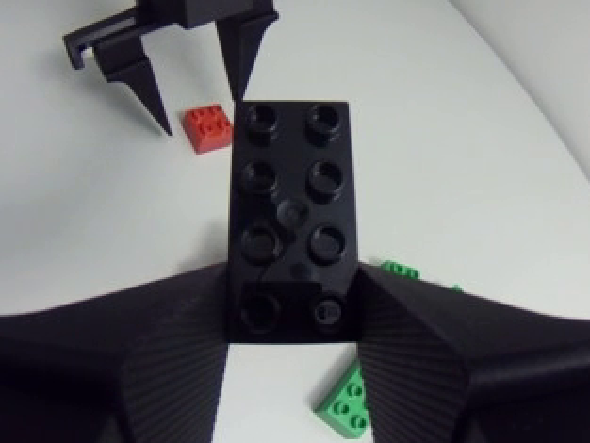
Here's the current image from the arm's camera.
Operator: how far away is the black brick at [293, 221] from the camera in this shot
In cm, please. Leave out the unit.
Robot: 10.8
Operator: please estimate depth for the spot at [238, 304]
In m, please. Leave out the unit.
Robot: 0.100
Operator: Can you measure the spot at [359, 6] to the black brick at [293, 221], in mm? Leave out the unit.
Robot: 546
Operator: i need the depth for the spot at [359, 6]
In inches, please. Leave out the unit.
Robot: 21.7
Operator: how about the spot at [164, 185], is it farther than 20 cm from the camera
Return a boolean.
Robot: true
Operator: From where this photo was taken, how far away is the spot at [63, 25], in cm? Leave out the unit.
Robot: 33.8
